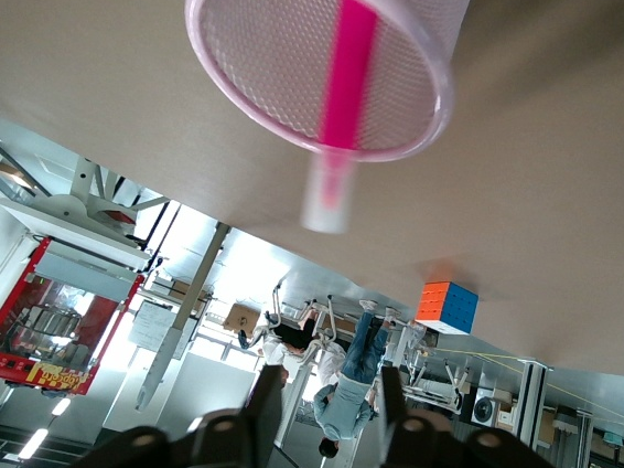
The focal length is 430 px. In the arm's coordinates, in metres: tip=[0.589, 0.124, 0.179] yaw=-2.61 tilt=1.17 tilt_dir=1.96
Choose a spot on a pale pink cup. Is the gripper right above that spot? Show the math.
Pale pink cup: at (255, 115)
Where the gripper would land: (442, 37)
Offset right in the picture ≈ -0.059 m
Offset up in the picture ≈ 0.032 m, after correcting for the viewing angle (in raw pixels, the point is below the landing spot)
Picture right, in the arm's axes = (cos(yaw), sin(yaw)) = (cos(-2.61), sin(-2.61)) = (-0.862, -0.507)
Picture up, in the arm's axes = (-sin(yaw), cos(yaw)) = (0.507, -0.862)
Move = offset right · picture right + offset up · picture up = -0.059 · (-0.862, -0.507) + 0.032 · (0.507, -0.862) = (0.067, 0.002) m
New position = tip + move = (0.589, 0.124) + (0.067, 0.002) = (0.656, 0.126) m
Length of the move = √(0.067² + 0.002²) = 0.067 m
Lined up (within 0.02 m)? 0.067 ≥ 0.02, so no
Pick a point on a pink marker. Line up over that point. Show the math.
Pink marker: at (339, 102)
Where the gripper would land: (442, 37)
Offset right in the picture ≈ -0.024 m
Offset up in the picture ≈ 0.049 m, after correcting for the viewing angle (in raw pixels, the point is below the landing spot)
Picture right, in the arm's axes = (cos(yaw), sin(yaw)) = (cos(-2.61), sin(-2.61)) = (-0.862, -0.507)
Picture up, in the arm's axes = (-sin(yaw), cos(yaw)) = (0.507, -0.862)
Move = offset right · picture right + offset up · picture up = -0.024 · (-0.862, -0.507) + 0.049 · (0.507, -0.862) = (0.046, -0.030) m
New position = tip + move = (0.589, 0.124) + (0.046, -0.030) = (0.635, 0.094) m
Length of the move = √(0.046² + (-0.030)²) = 0.055 m
Lined up before moving (within 0.02 m)? 0.055 ≥ 0.02, so no
